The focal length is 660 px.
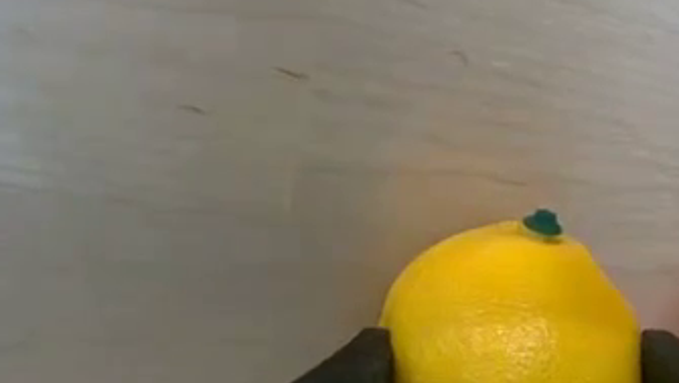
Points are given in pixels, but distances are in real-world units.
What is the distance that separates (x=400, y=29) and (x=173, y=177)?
0.05 metres

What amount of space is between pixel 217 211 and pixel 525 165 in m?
0.06

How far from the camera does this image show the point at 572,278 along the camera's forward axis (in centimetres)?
9.8

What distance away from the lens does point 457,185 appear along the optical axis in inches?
4.77

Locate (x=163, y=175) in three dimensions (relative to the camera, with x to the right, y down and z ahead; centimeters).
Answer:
(-2.9, -0.2, 11.8)

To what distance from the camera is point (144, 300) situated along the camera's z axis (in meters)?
0.13

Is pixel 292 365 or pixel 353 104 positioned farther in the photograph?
pixel 292 365

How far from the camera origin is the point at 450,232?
12.5 cm

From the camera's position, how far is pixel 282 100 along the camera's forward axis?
0.371 feet

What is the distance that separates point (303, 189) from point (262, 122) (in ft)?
0.05

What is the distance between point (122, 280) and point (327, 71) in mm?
54

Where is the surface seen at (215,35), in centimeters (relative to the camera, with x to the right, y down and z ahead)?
(-1.9, -2.4, 10.8)

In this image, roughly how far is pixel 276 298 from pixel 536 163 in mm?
56

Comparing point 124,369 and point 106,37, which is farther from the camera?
point 124,369

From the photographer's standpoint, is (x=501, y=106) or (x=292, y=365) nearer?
(x=501, y=106)

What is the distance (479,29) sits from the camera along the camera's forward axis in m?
0.11

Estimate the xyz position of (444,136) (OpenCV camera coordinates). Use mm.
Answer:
(19, -10, 117)

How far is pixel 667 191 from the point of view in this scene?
0.12 m

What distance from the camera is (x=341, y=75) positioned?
0.11 metres

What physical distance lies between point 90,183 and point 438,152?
0.196 feet

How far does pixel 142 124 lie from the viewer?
0.11 meters
